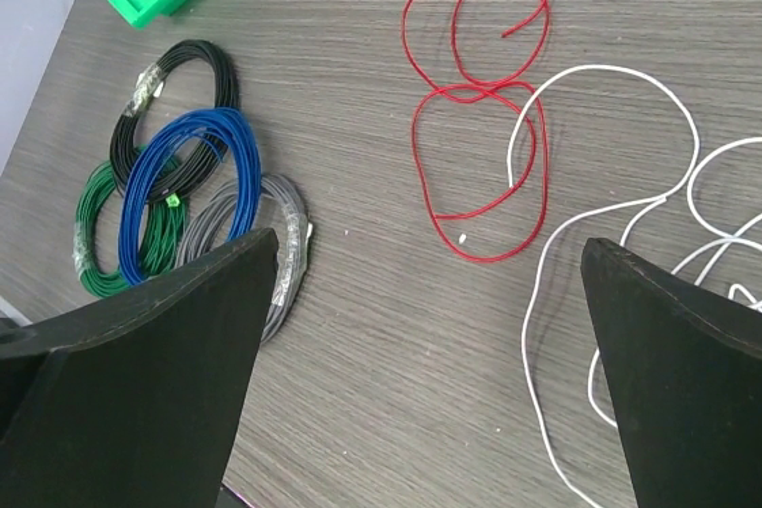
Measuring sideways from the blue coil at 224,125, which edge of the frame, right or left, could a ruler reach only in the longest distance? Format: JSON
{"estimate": "right"}
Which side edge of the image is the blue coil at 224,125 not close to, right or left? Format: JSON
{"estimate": "right"}
